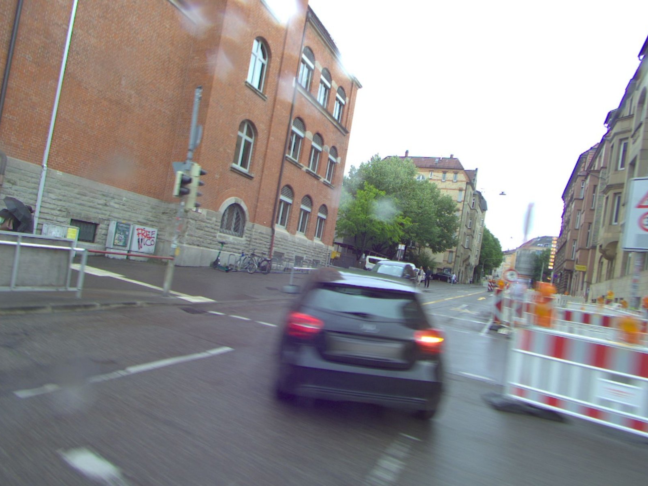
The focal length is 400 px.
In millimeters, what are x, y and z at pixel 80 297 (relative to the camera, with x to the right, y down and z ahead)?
(-4750, 1027, 7605)

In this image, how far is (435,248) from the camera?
177ft

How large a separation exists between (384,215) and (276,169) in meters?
17.9

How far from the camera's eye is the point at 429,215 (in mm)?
47311

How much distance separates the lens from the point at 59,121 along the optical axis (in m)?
13.9

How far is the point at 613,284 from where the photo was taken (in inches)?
997

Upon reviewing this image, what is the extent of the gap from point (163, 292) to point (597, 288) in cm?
3167

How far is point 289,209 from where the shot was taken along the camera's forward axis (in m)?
25.4

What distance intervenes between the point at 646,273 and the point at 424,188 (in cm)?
3259

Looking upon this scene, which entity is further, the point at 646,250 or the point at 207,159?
the point at 207,159

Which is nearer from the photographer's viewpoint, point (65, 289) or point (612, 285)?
point (65, 289)

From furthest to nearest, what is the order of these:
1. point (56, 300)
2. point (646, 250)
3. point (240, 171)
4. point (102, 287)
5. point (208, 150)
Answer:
point (240, 171), point (208, 150), point (646, 250), point (102, 287), point (56, 300)

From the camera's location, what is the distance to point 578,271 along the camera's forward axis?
42.6 m

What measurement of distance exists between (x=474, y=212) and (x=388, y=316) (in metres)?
70.1

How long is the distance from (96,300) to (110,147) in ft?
33.3

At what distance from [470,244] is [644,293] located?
2052 inches

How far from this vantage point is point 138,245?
54.8 feet

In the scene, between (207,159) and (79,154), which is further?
(207,159)

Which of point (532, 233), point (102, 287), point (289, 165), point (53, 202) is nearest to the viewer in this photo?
point (532, 233)

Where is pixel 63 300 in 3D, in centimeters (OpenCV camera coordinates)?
(-480, 103, 719)

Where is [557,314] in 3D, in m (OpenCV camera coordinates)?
(6.16, 1.84, 10.77)

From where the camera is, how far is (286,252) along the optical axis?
25042 mm

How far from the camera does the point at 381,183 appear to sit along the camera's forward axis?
4938cm
